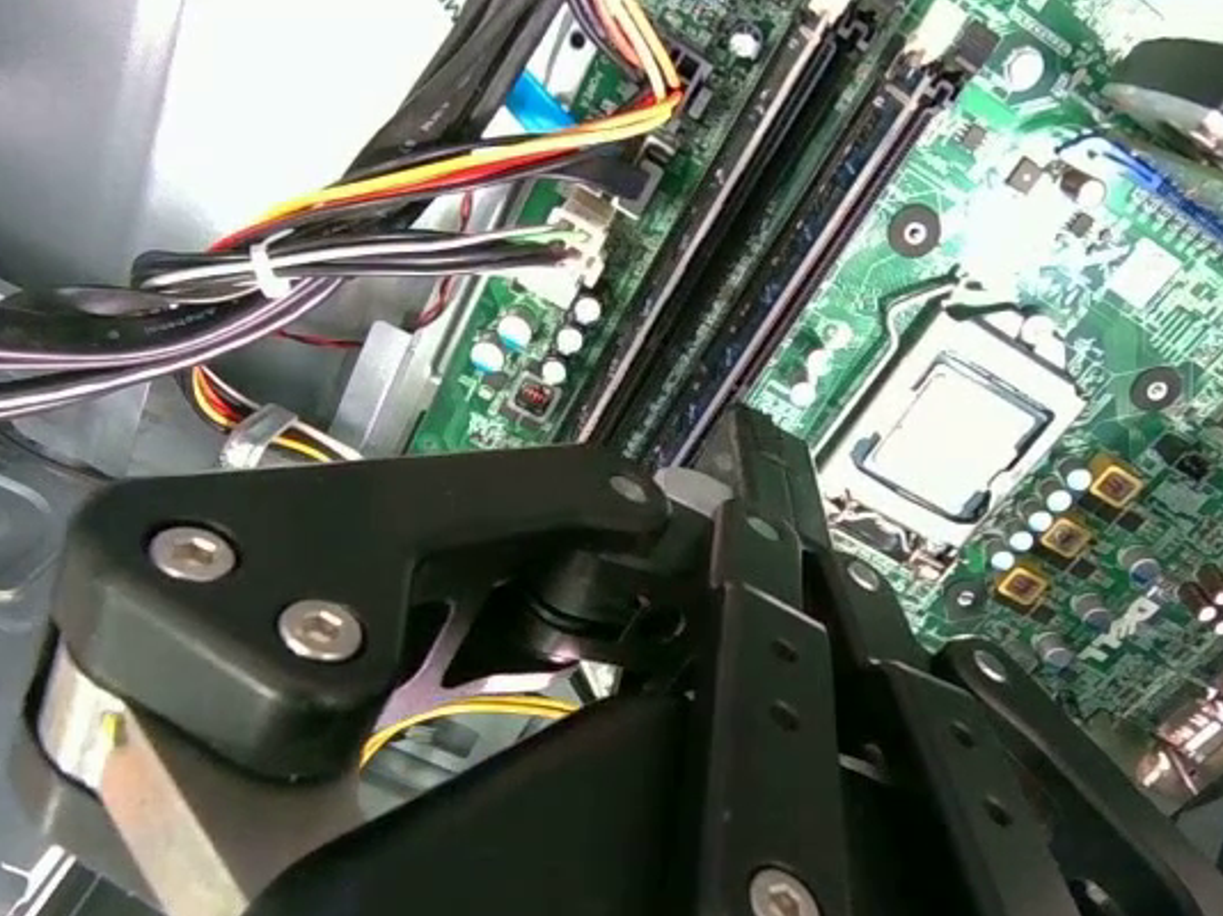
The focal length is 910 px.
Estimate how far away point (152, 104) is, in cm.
21.6
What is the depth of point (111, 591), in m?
0.069
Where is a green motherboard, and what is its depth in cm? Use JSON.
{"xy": [1139, 566], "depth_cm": 24.4}
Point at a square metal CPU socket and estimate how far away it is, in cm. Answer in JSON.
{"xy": [972, 411], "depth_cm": 22.5}
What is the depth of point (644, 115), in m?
0.165
